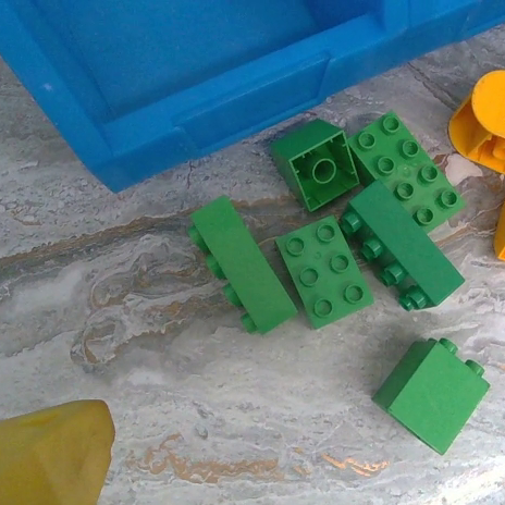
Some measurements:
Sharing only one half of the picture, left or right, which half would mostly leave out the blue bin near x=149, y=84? Right
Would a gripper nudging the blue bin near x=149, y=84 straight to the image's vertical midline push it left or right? Right
